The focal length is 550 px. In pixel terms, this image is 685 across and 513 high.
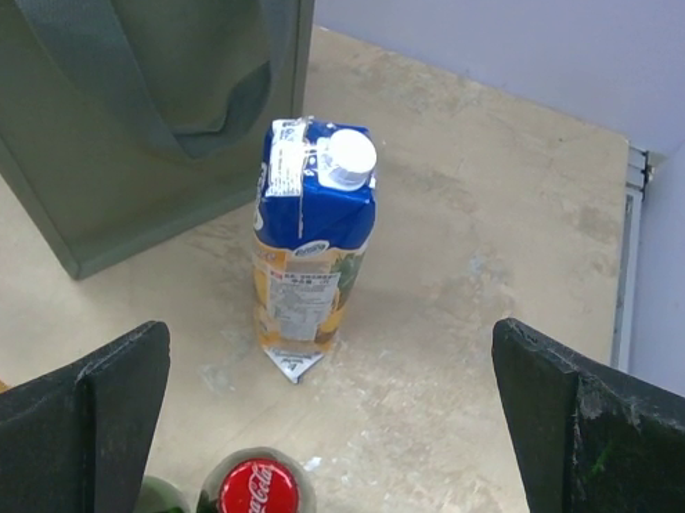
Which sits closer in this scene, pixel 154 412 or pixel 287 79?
pixel 154 412

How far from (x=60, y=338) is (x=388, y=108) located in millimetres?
428

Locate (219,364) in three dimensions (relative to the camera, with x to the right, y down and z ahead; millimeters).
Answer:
(-110, 96, 479)

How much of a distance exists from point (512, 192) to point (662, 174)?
0.22 metres

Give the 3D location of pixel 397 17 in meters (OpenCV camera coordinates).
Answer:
(0.066, -0.287, 0.657)

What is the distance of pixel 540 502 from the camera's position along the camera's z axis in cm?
11.5

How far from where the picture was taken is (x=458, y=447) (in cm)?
47.7

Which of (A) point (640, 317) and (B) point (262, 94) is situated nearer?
(B) point (262, 94)

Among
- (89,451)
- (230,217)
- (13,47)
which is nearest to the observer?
(89,451)

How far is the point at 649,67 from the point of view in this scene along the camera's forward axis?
0.61 meters

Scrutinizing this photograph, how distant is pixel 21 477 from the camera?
0.08m

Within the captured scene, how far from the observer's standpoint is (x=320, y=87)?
0.65 meters

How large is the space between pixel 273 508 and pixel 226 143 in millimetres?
262

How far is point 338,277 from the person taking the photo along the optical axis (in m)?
0.36

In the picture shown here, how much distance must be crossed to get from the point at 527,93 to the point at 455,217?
0.718 feet

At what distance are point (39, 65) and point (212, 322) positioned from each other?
0.26 m

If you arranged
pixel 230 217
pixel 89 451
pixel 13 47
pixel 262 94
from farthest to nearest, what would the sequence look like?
pixel 230 217 → pixel 262 94 → pixel 13 47 → pixel 89 451

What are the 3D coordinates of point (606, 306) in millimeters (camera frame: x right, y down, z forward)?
(277, 52, 570)

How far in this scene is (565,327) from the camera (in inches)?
21.65

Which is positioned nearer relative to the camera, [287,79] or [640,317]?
[287,79]

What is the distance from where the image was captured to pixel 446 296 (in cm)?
54.5

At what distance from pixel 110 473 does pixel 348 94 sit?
1.943ft

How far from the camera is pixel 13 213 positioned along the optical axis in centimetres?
51.2
